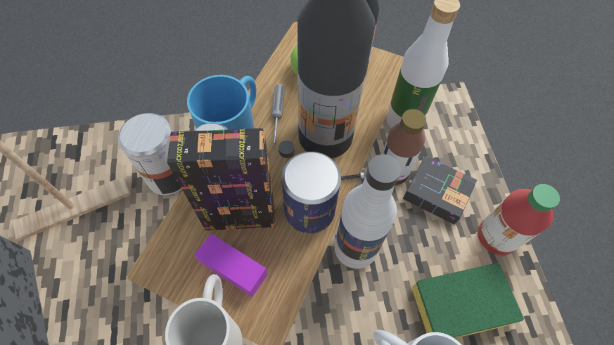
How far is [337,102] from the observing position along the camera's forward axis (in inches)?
21.19

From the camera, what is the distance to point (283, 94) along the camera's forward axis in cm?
70.5

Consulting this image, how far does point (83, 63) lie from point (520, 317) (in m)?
1.83

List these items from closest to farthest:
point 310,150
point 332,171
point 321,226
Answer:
1. point 332,171
2. point 321,226
3. point 310,150

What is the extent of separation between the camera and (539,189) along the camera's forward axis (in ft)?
1.61

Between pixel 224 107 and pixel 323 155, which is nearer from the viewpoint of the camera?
pixel 323 155

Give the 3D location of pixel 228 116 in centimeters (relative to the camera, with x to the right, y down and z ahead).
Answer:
(-12.7, -9.0, 68.1)

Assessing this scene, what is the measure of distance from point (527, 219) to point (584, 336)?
3.454 feet

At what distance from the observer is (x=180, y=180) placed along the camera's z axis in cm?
46.6

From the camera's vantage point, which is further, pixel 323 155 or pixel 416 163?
pixel 416 163

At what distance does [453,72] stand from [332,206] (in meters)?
1.42

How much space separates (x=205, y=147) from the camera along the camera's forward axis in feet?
1.44

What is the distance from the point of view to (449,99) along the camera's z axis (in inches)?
28.38

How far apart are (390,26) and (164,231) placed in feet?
5.19

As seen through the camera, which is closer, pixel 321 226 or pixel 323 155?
pixel 323 155

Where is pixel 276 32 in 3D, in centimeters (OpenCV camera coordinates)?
(-13.6, -61.3, 185.4)

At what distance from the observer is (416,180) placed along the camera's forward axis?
61.6 centimetres

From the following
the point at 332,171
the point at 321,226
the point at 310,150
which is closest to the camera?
the point at 332,171

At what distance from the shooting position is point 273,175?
2.122 ft

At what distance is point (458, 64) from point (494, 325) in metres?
1.48

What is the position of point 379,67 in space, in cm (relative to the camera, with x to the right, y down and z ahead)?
(12.8, -18.7, 75.3)

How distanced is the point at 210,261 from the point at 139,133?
18.8 centimetres

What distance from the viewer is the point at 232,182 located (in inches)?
18.75
